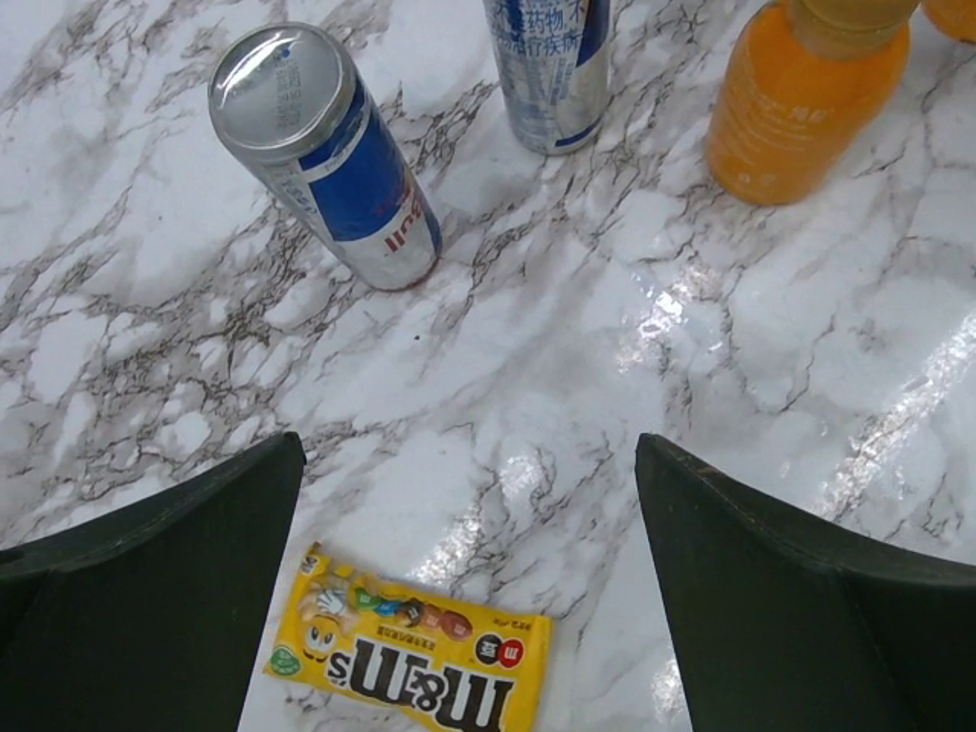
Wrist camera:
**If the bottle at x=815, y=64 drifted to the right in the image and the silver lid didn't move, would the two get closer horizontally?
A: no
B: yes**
A: no

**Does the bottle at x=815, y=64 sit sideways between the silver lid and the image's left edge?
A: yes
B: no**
B: no

